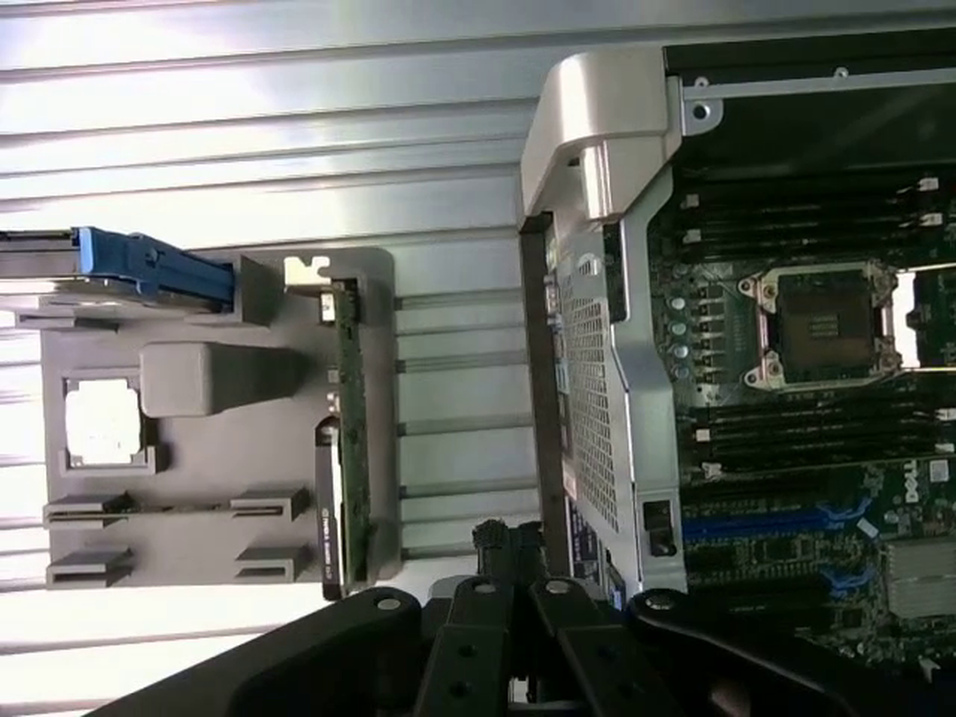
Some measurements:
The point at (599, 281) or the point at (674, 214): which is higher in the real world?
the point at (599, 281)
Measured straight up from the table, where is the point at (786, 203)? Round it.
2 centimeters
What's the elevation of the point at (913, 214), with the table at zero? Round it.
2 centimeters
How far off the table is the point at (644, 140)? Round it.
17 centimeters
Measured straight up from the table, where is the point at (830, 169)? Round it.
2 centimeters
